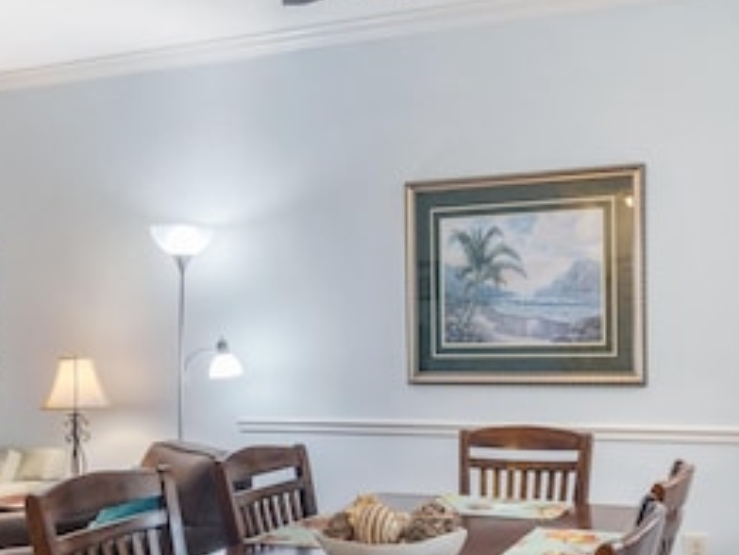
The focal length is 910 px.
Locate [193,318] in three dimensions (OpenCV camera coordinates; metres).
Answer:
(-0.83, 0.21, 4.36)

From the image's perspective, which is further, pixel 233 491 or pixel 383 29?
pixel 383 29

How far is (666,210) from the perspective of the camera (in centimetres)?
348

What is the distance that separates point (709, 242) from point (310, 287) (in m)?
1.71

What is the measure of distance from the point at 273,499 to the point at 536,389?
147 centimetres

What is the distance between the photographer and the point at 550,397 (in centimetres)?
362

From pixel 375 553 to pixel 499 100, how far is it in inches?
96.9

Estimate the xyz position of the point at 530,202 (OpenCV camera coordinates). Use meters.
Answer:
(0.65, -0.29, 3.68)

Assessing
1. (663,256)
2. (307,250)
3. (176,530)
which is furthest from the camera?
(307,250)

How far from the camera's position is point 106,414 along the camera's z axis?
457 cm

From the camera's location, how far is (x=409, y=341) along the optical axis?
12.7 ft

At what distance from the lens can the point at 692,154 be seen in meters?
3.45

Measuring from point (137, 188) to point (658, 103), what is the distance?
8.14 feet

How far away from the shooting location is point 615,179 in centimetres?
355

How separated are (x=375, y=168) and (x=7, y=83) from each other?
216 centimetres

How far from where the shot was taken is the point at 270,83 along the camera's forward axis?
14.0 feet

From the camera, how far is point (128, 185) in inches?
180

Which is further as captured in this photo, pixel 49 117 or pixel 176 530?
pixel 49 117

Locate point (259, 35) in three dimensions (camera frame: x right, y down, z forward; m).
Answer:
(-0.49, -1.07, 4.24)

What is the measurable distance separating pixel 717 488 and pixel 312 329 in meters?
1.84

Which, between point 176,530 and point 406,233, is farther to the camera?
point 406,233

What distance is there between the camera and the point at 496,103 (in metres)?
3.80

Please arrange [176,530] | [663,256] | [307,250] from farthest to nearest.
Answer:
[307,250]
[663,256]
[176,530]
